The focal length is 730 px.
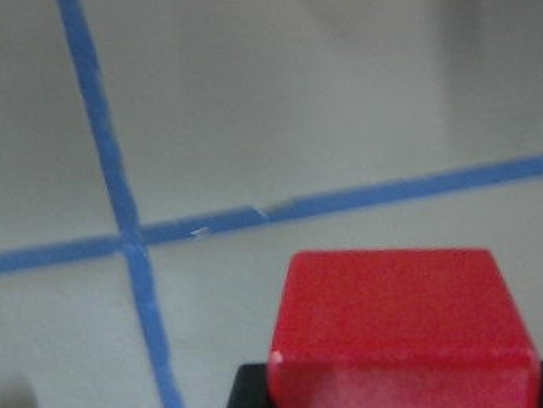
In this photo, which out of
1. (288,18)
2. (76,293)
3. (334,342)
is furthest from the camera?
(76,293)

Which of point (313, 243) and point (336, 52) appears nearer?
point (336, 52)

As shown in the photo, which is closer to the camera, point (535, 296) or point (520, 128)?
point (520, 128)

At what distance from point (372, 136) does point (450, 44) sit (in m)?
0.049

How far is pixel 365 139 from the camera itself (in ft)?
0.981

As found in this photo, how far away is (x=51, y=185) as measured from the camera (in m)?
0.318

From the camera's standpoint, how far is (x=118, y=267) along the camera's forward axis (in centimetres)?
32.8

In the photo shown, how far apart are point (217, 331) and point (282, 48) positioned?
131 mm

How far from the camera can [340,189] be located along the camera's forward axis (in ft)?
1.009

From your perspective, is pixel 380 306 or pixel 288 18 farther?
pixel 288 18

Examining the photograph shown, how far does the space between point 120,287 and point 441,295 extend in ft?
0.668

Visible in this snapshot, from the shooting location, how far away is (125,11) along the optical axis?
289 millimetres

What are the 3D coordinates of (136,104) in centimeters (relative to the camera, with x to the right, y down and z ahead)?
(-5.5, -4.1, 30.2)

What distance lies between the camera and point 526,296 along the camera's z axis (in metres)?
0.318

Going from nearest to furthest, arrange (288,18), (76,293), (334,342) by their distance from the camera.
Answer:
(334,342) < (288,18) < (76,293)

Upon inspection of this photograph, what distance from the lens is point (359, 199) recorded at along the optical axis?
1.012 ft

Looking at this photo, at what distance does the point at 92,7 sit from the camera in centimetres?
29.0

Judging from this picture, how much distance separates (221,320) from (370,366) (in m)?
0.202

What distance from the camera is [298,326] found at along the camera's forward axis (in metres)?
0.148

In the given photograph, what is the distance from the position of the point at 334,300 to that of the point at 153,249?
17.9 centimetres

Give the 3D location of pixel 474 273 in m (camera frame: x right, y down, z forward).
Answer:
(0.046, 0.016, 0.165)

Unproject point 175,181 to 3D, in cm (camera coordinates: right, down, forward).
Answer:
(-4.0, -1.0, 31.2)

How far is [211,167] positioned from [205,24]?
0.196 feet
